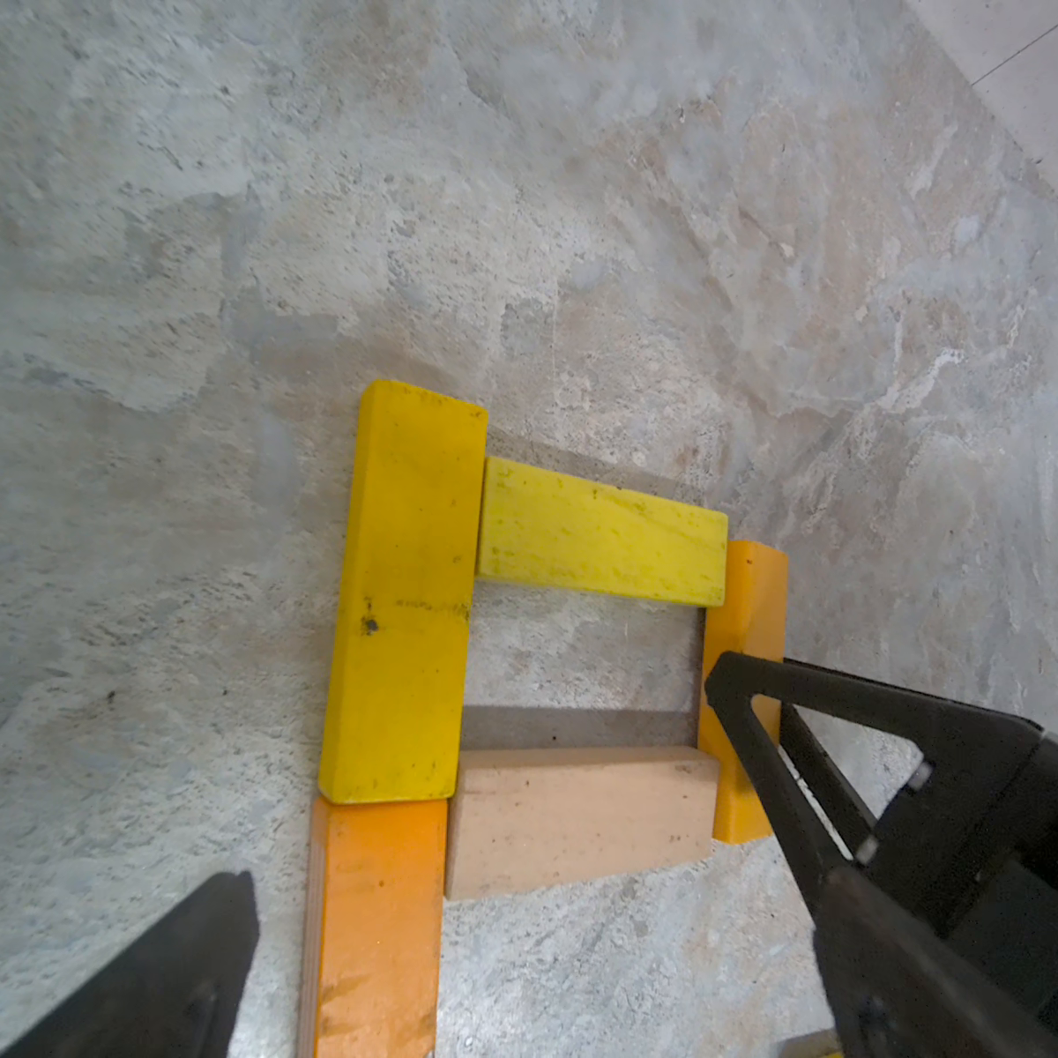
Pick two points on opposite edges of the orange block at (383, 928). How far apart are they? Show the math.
Real size ≈ 3.0 cm
Edges: (305, 924), (440, 932)
Size in pixels = √((440 − 305)² + (932 − 924)²) = 135 px
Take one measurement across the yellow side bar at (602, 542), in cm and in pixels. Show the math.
Real size ≈ 2.7 cm
Edges: (596, 590), (611, 486)
Size in pixels = √((611 − 596)² + (590 − 486)²) = 105 px
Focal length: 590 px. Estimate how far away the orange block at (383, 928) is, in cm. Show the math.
Distance = focal length × real size / size in pixels = 590 × 3.0 / 135 = 13.1 cm
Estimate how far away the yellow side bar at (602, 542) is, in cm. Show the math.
Distance = focal length × real size / size in pixels = 590 × 2.7 / 105 = 15.2 cm
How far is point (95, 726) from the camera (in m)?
0.115
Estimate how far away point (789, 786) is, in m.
0.161
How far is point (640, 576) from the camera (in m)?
0.170
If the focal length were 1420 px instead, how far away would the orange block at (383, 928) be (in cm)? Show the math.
Distance = focal length × real size / size in pixels = 1420 × 3.0 / 135 = 31.6 cm
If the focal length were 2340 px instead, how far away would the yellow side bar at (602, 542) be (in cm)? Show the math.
Distance = focal length × real size / size in pixels = 2340 × 2.7 / 105 = 60.2 cm
